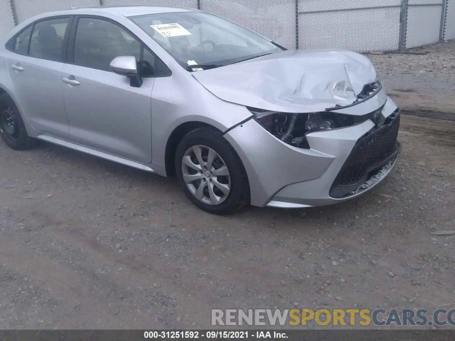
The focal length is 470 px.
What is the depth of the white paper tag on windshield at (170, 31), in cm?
432.0
